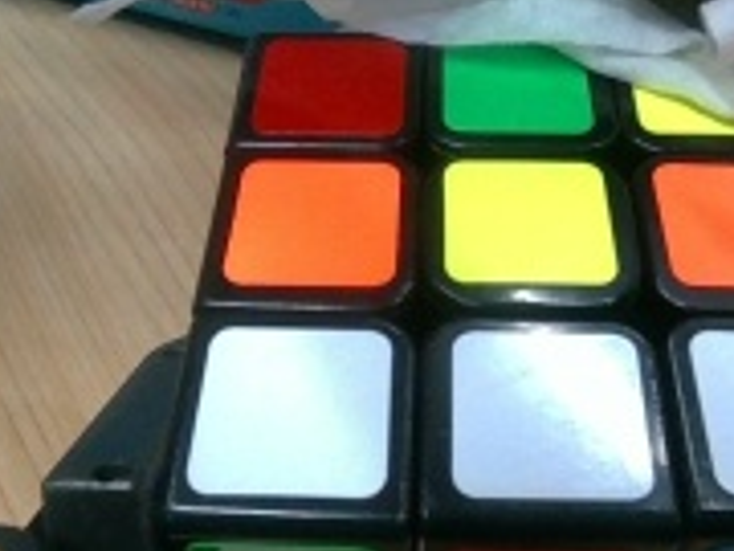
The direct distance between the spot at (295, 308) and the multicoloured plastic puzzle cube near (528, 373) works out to 0.7 in.
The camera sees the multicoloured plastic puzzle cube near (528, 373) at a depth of 2.3 in.
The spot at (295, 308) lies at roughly 2.5 in from the camera.
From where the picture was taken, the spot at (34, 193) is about 8.6 in away.
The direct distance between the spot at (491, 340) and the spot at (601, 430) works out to 0.4 in.
